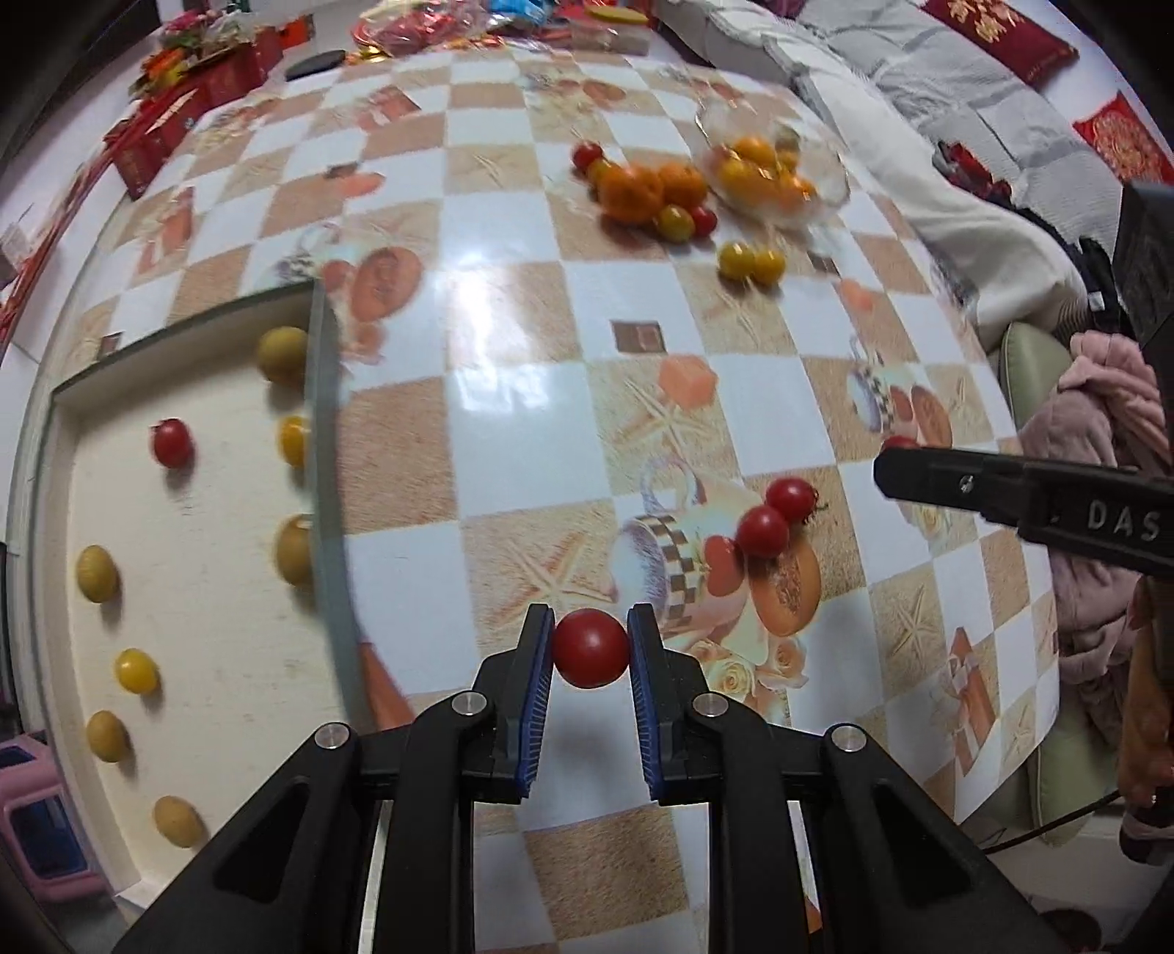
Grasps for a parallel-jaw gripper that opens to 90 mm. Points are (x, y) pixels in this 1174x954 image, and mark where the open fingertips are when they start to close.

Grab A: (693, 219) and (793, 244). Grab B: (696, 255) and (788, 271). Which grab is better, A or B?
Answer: B

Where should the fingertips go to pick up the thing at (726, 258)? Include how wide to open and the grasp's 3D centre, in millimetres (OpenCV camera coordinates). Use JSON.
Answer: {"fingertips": [[740, 299], [753, 244]], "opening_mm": 57, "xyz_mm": [93, -139, 234]}

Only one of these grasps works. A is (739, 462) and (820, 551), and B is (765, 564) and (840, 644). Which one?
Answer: A

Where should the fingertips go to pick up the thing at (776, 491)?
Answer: [[738, 481], [801, 558]]

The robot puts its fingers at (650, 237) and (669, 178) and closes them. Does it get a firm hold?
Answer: Yes

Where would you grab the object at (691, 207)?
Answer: [[596, 219], [712, 205]]

